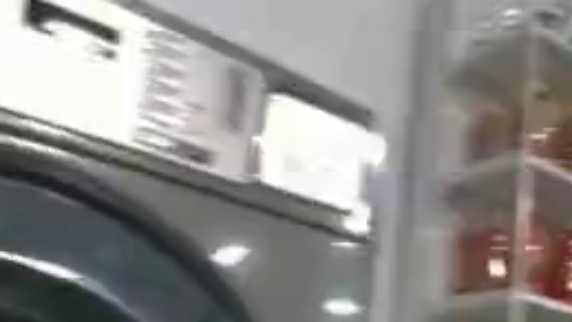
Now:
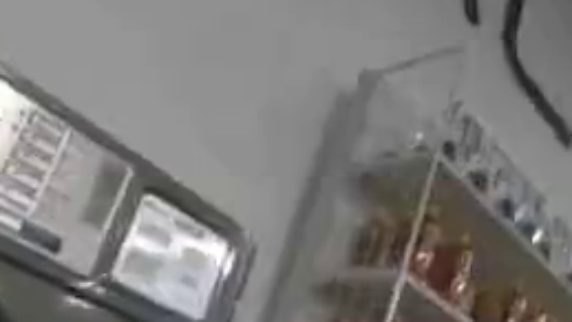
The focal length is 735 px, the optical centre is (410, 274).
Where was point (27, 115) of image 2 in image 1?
[150, 37]
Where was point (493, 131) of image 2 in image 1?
out of view
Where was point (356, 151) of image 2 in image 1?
[449, 48]
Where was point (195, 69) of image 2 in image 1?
[274, 4]
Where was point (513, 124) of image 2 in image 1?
out of view
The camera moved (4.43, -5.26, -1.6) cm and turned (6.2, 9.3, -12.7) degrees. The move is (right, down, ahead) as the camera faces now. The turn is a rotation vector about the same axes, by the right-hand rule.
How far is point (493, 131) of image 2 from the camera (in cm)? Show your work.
Same point in image 1: out of view, so can't triangulate
Depth by eye ~ 284.6 cm
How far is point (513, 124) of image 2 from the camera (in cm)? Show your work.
Same point in image 1: out of view, so can't triangulate
Depth by eye ~ 295.3 cm
